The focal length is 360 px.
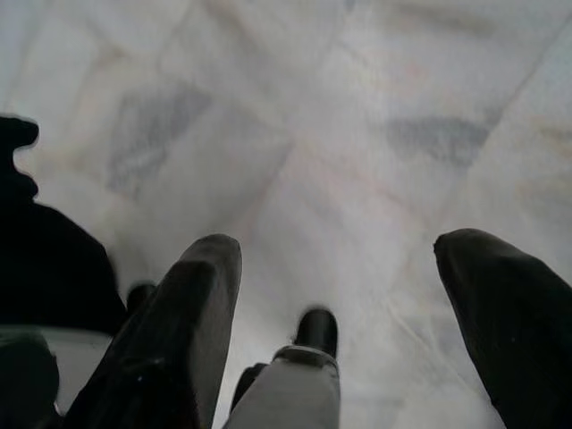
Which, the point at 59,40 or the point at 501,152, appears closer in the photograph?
the point at 501,152

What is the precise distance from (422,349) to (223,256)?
614 mm

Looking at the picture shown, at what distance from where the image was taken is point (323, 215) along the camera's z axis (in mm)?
632

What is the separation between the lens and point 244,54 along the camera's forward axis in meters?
0.667

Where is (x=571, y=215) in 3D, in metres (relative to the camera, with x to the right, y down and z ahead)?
(0.470, 0.012, 0.594)

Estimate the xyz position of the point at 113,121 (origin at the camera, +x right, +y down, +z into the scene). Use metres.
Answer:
(-0.337, -0.170, 0.697)

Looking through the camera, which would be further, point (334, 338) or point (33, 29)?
point (33, 29)

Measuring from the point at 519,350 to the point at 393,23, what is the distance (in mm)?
685

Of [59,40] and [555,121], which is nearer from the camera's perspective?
[555,121]

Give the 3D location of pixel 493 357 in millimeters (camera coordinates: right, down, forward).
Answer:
(43, 31, 74)

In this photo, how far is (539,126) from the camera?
604 millimetres

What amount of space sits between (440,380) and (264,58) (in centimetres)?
63.8

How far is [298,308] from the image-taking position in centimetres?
62.4

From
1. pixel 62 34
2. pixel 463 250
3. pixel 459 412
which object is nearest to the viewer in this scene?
pixel 463 250

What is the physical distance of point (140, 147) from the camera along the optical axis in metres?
0.691

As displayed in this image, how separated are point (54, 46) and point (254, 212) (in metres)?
0.547

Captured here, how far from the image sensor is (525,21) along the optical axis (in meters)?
0.612

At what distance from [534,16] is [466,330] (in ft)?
2.414

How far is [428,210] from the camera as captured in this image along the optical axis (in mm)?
615

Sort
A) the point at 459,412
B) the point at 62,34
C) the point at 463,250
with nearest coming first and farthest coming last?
the point at 463,250 → the point at 459,412 → the point at 62,34

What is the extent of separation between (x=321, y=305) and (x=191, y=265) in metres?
0.570

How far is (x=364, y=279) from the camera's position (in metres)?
0.617

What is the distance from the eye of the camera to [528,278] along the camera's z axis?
6.9 cm
